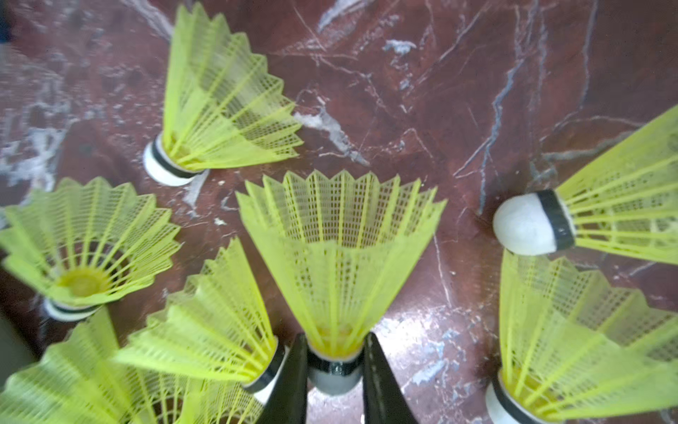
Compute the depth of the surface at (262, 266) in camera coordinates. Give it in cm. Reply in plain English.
I'd say 14.2 cm.

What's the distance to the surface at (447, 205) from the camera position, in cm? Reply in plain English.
It's about 12.6 cm away.

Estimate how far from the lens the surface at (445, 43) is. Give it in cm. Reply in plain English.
About 12.3 cm.

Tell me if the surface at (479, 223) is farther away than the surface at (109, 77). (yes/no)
no

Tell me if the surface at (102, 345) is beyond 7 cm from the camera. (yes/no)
yes

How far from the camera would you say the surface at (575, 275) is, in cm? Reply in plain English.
Estimated at 11.8 cm.

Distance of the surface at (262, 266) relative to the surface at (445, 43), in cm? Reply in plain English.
They're about 15.1 cm apart.

